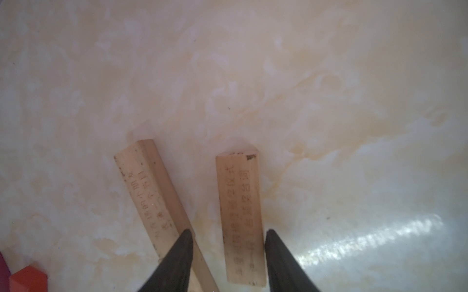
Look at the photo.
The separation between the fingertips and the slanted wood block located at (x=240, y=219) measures 1.5 cm.
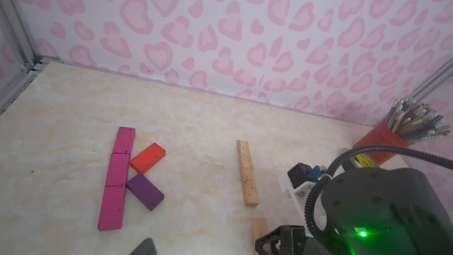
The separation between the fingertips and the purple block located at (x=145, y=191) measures 25.3 cm.
